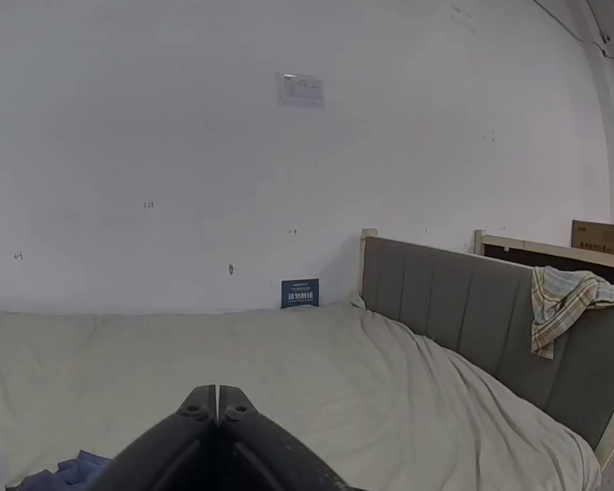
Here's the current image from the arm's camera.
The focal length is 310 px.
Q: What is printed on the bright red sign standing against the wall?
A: The sign against the wall is dark blue rather than red, and it has pale lettering on it.
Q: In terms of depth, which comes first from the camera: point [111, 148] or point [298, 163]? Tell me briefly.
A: Going with point [111, 148].
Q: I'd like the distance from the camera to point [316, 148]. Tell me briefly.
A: Roughly 1.36 m from the viewpoint.
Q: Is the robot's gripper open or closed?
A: Closed
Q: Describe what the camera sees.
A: A black gripper points towards a wide surface covered with a wrinkled, pale sheet, with a plain, pale wall behind it. A padded panel stands on the right with a cloth draped over it, and a cardboard box is partly visible beyond. Some blue fabric lies in the lower left corner.
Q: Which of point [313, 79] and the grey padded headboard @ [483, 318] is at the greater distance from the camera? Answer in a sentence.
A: Point [313, 79] lies farther out.
